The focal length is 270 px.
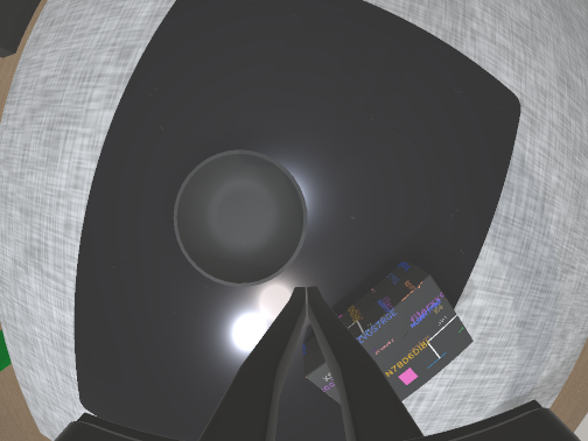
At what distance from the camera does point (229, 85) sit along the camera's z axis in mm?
217

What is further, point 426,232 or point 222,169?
point 426,232

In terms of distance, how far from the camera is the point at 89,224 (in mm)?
227

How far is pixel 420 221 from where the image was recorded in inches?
9.02

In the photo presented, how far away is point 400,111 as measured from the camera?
220 millimetres

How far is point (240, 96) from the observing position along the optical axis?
218mm

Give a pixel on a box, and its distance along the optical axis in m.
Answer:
(398, 331), 0.186 m

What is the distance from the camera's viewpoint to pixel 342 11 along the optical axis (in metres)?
0.209

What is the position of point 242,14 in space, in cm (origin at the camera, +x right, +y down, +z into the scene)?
(-5.2, -20.1, 20.9)

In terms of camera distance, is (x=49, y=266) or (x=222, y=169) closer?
(x=222, y=169)

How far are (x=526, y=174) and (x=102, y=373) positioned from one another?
56.6 cm

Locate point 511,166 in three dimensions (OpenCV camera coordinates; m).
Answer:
(0.235, -0.065, 0.226)

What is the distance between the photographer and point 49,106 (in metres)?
0.214

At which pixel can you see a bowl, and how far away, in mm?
(240, 218), 224 mm

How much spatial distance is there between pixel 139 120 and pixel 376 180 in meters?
0.225

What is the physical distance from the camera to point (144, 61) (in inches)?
8.35

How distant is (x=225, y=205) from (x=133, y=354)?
0.201m

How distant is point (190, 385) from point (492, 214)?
1.224 feet
